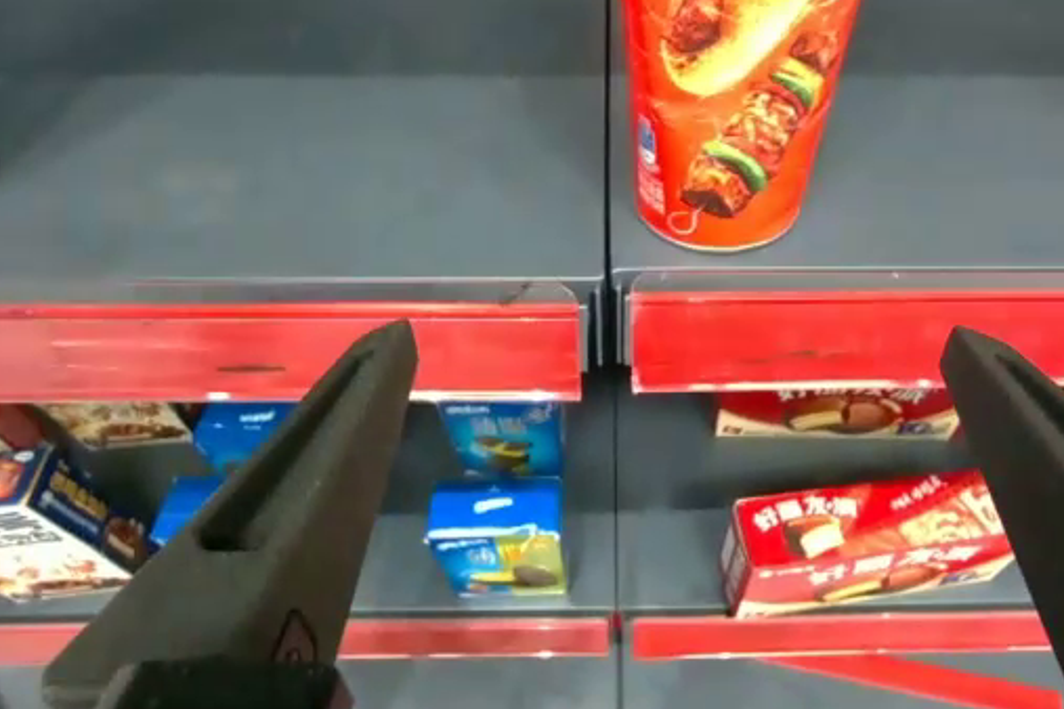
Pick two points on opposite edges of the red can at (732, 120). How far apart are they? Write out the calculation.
Actual size ~ 6.4 cm
Edges: (632, 120), (823, 120)
Size in pixels = 823 - 632 = 191 px
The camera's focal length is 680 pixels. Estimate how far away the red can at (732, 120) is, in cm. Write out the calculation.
Distance from the camera = focal length * actual size / size in pixels = 680 * 6.4 / 191 = 22.8 cm
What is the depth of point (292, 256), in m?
0.276
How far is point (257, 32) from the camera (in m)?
0.374
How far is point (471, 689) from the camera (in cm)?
68.5
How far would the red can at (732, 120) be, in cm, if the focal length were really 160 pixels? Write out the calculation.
Distance from the camera = focal length * actual size / size in pixels = 160 * 6.4 / 191 = 5.4 cm
